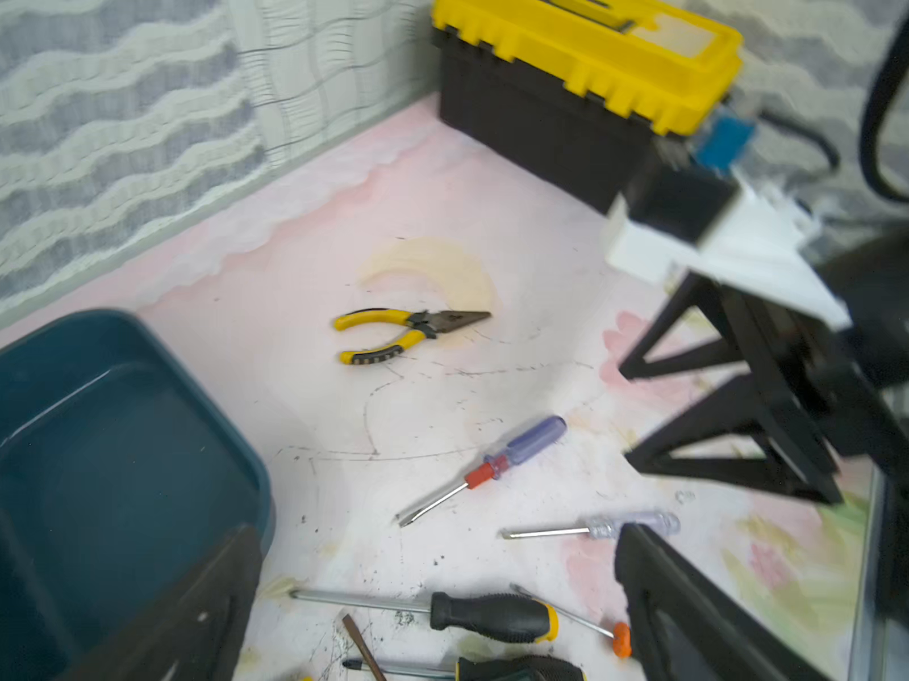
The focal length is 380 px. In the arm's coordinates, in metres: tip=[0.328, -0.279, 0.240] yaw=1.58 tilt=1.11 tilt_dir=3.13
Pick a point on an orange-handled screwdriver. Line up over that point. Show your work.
Orange-handled screwdriver: at (624, 654)
Where the gripper would land: (424, 606)
Error right in the picture ≈ 0.137 m
Error up in the picture ≈ -0.025 m
Picture right, in the arm's axes = (cos(yaw), sin(yaw)) = (cos(1.58), sin(1.58)) = (-0.009, 1.000)
Picture up, in the arm's axes = (-sin(yaw), cos(yaw)) = (-1.000, -0.009)
Move = error right × picture right + error up × picture up = 0.137 × (-0.009, 1.000) + (-0.025) × (-1.000, -0.009) = (0.024, 0.137) m
Goal = tip + move = (0.328, -0.279) + (0.024, 0.137) = (0.352, -0.142) m
Distance to move = √(0.024² + 0.137²) = 0.139 m
Already lined up (within 0.02 m)? 0.139 ≥ 0.02, so no
